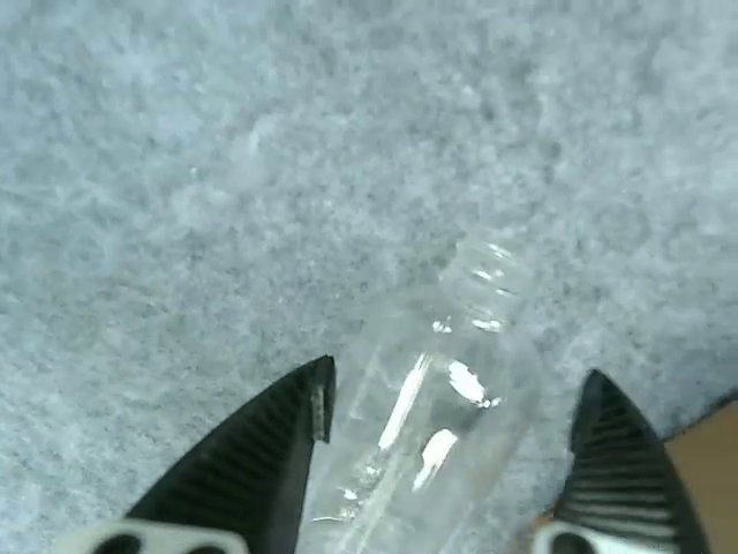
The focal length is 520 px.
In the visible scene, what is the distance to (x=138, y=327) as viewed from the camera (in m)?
0.138

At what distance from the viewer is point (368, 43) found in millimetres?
104

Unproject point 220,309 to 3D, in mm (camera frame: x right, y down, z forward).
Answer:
(-42, 8, 134)

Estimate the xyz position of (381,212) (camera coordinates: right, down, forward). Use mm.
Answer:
(0, -15, 120)

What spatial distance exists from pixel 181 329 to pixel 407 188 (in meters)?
0.071

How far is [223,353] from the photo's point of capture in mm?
140

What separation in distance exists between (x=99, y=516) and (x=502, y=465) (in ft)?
0.430

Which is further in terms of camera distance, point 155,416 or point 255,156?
point 155,416

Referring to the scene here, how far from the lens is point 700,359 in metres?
0.132

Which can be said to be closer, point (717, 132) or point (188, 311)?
point (717, 132)

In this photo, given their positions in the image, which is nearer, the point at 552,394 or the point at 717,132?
the point at 717,132

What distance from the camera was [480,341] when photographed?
0.438 feet

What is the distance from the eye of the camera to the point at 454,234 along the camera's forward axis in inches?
4.78

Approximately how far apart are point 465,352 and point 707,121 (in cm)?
7.4

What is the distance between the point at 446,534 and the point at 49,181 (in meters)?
0.150

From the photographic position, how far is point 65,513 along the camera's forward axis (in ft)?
0.562

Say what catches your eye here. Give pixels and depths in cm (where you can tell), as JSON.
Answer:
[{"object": "box", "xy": [713, 454], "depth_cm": 12.9}, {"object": "clear uncapped bottle", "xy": [444, 345]}]

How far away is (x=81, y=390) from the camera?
0.149m
